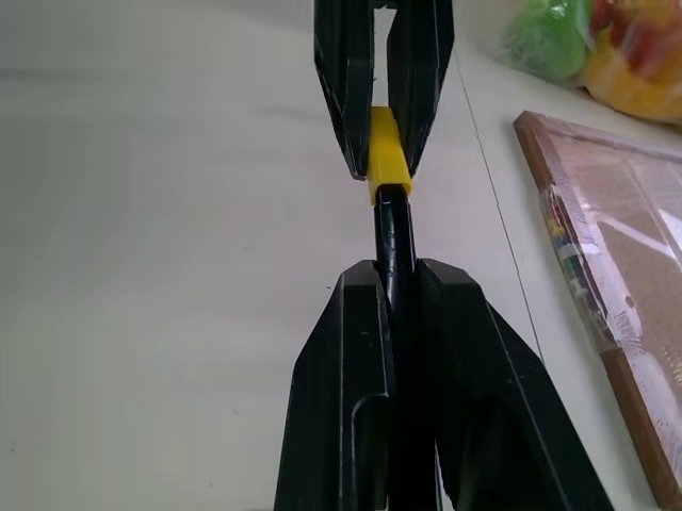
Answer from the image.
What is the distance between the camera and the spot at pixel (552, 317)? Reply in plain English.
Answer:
About 289 millimetres.
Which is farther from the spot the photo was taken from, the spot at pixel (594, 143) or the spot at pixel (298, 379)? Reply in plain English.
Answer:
Looks like the spot at pixel (594, 143).
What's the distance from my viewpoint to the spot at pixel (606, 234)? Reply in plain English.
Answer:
346 millimetres, roughly.
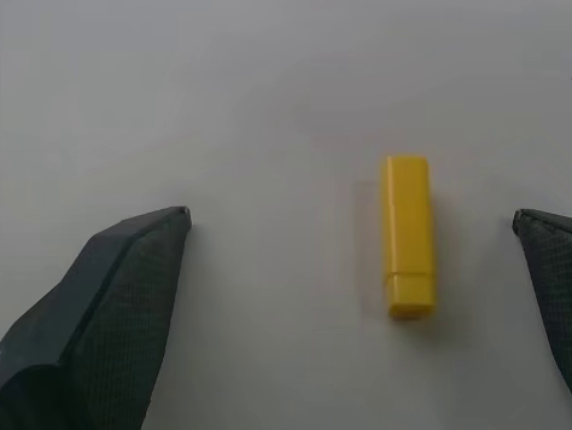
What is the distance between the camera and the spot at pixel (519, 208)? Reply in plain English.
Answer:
About 102 millimetres.
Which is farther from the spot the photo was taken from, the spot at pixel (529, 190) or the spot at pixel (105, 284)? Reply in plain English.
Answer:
Looks like the spot at pixel (529, 190).
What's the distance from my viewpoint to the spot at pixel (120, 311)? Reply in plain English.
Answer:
69 millimetres, roughly.
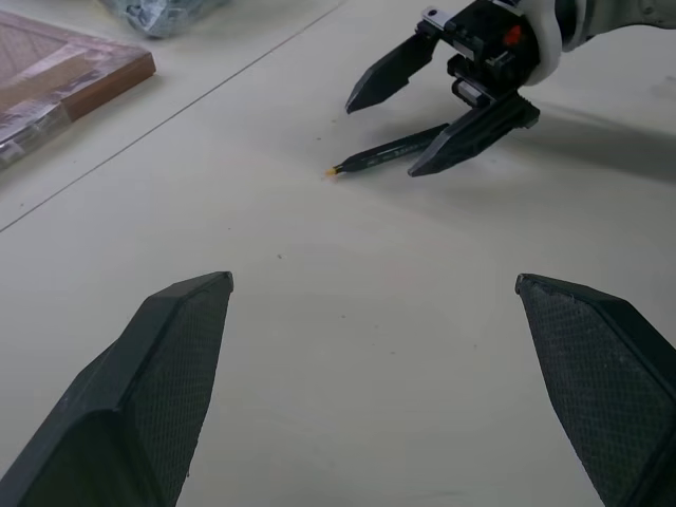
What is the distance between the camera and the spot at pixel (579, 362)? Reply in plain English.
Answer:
About 78 millimetres.
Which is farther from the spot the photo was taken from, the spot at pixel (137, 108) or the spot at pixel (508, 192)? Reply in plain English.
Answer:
Looks like the spot at pixel (137, 108).
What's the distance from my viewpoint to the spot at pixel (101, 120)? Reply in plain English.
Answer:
287 millimetres, roughly.
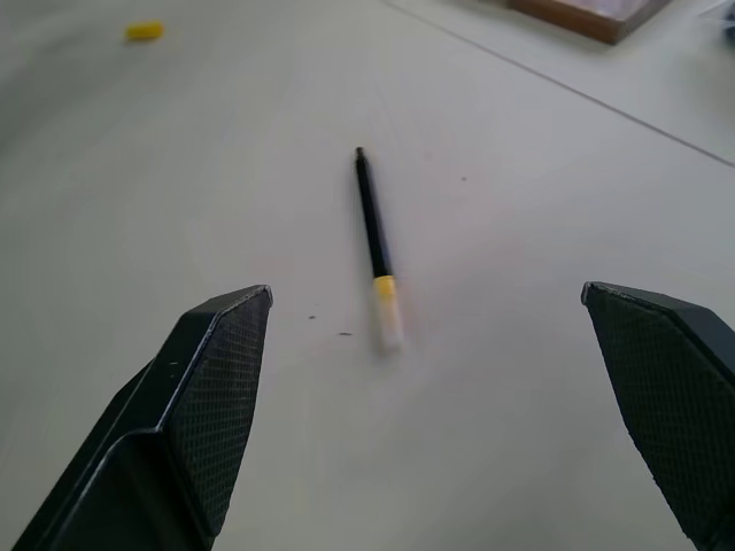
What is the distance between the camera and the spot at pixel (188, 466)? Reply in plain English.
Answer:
About 61 millimetres.
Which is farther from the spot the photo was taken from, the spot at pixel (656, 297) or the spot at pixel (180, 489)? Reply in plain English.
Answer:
Looks like the spot at pixel (656, 297).
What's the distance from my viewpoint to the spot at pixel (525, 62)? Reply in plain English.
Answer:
322 millimetres, roughly.
